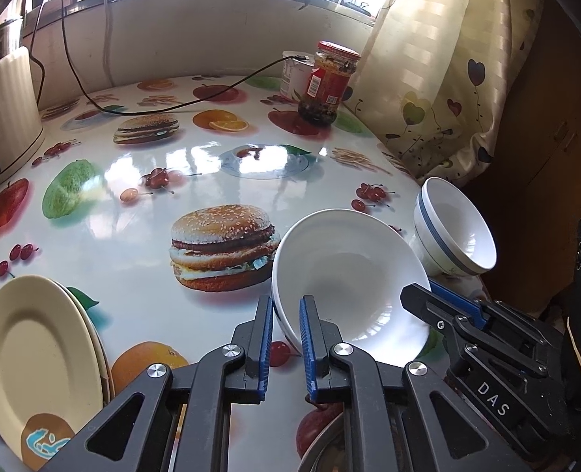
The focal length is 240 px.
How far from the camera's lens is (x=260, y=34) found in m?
0.375

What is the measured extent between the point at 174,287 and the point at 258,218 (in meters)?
0.098

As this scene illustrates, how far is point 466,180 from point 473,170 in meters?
0.034

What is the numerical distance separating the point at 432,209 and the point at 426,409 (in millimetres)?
173

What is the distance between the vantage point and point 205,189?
225 mm

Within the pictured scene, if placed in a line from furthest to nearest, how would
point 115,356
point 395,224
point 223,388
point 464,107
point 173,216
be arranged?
point 464,107
point 395,224
point 173,216
point 115,356
point 223,388

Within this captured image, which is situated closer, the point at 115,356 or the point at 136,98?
the point at 115,356

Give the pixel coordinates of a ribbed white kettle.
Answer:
(9, 111)

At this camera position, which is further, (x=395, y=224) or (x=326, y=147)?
(x=326, y=147)

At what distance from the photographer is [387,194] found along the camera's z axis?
299 millimetres

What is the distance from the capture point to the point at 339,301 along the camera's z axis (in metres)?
0.160

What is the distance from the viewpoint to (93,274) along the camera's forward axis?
0.146m

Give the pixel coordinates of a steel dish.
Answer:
(324, 462)

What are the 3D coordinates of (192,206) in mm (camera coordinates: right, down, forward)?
(-90, -28, 209)

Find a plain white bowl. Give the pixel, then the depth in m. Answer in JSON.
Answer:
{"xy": [348, 280], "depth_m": 0.164}

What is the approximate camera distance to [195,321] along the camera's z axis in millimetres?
154

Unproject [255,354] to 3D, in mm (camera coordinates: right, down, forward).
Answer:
(-12, 41, 76)

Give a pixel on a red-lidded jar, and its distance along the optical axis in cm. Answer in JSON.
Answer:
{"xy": [326, 83], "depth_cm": 30.3}

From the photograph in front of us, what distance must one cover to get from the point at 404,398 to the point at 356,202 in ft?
0.763

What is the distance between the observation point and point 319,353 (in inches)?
3.01

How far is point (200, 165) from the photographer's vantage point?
0.796ft
